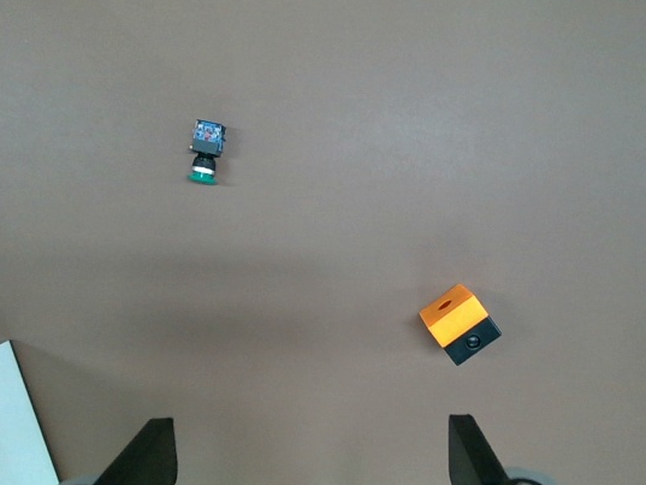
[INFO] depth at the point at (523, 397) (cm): 67
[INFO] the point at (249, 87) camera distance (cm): 63
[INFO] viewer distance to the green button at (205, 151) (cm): 61
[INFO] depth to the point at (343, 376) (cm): 67
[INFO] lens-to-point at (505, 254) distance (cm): 64
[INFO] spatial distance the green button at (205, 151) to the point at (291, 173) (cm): 12
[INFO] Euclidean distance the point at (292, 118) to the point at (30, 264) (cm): 42
